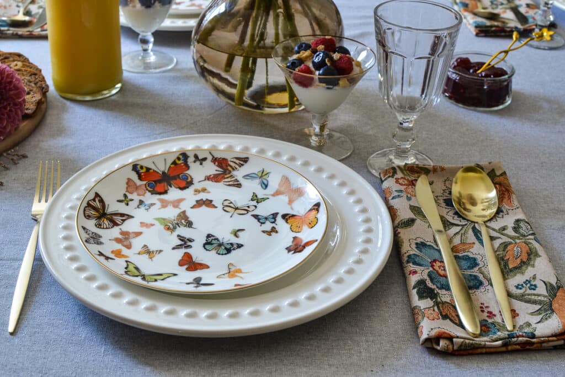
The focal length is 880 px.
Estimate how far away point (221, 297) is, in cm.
65.7
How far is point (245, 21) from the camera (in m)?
0.900
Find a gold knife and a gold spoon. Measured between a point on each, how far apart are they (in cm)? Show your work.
Gold knife: at (448, 259), depth ≈ 71.4 cm
Gold spoon: at (480, 211), depth ≈ 77.6 cm
Gap in the image plane ≈ 5.4 cm
Depth gap = 77.6 - 71.4 = 6.2 cm
Straight-line distance = √(gap in the image plane² + depth gap²) = √(5.4² + 6.2²) = 8.2 cm
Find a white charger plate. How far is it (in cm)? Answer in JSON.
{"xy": [245, 307], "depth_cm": 64.7}
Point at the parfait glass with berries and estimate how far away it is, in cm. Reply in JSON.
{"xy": [323, 83], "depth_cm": 81.3}
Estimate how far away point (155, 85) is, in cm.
101.6
